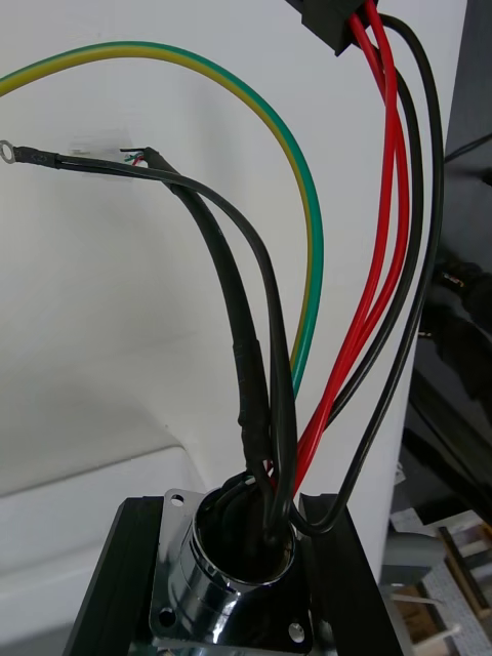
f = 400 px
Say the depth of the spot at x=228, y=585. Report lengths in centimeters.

About 7.4 centimeters

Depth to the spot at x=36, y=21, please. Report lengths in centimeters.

About 18.3 centimeters

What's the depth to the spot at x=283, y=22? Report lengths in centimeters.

About 20.3 centimeters

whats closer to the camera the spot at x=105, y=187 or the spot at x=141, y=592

The spot at x=141, y=592

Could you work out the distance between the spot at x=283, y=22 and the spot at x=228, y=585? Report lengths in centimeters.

About 24.3 centimeters

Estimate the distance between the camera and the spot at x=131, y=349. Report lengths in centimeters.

About 29.1 centimeters

